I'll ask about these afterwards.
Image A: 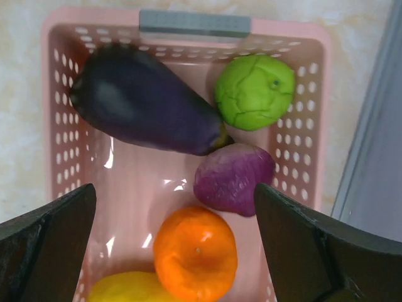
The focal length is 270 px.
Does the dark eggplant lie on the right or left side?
Left
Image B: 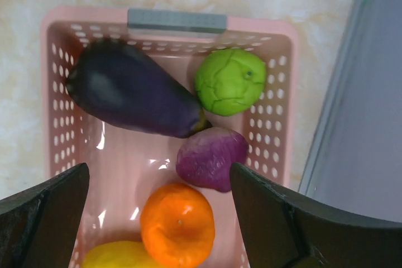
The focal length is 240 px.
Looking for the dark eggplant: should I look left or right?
Left
